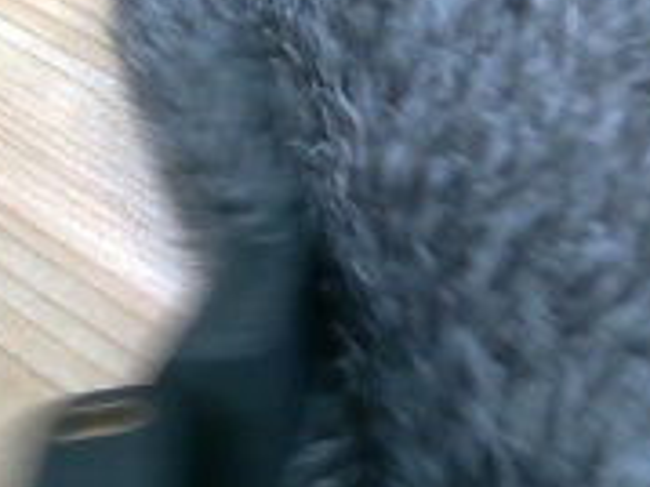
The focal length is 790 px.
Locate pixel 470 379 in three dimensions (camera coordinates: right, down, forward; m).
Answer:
(0.014, 0.013, 0.072)

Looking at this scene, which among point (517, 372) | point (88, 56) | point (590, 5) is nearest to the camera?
point (517, 372)

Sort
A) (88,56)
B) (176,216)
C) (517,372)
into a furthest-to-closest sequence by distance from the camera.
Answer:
(88,56)
(176,216)
(517,372)

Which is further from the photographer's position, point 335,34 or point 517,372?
point 335,34

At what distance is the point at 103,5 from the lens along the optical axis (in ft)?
0.50

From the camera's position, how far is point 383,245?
8.0cm

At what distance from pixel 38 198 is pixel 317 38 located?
0.204 ft

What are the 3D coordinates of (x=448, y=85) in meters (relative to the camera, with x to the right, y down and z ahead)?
(0.013, -0.017, 0.084)

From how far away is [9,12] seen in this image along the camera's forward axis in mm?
155

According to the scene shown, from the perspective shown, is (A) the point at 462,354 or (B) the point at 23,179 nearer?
(A) the point at 462,354

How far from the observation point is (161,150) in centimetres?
12.3

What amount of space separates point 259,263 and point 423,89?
2.6cm

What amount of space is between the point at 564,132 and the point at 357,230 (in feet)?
0.08

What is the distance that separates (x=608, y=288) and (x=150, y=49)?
0.07 meters

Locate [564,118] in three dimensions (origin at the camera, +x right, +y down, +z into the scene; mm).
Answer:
(26, -13, 82)

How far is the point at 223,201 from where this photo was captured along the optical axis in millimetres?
102

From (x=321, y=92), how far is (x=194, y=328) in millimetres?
31

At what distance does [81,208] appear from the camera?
0.13 meters

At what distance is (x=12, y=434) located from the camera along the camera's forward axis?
0.375 feet

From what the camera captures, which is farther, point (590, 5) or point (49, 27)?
point (49, 27)

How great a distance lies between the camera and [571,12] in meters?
0.09

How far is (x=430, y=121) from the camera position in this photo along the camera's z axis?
0.08 meters
